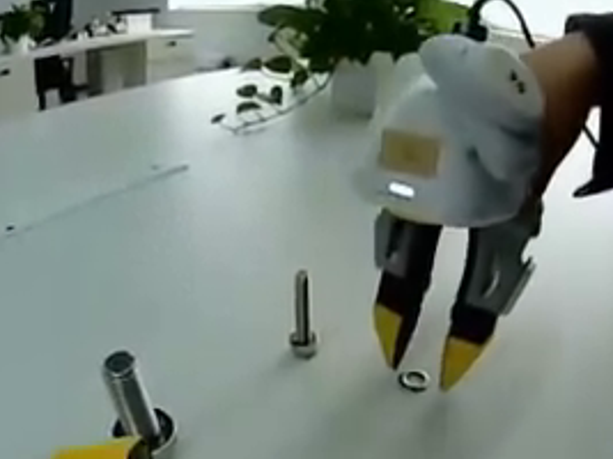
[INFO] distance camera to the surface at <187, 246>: 443mm
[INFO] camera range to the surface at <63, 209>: 511mm
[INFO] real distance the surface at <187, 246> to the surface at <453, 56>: 337mm
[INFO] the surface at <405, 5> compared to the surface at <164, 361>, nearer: the surface at <164, 361>
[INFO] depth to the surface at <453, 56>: 157mm
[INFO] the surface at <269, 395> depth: 280mm
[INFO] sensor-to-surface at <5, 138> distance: 792mm
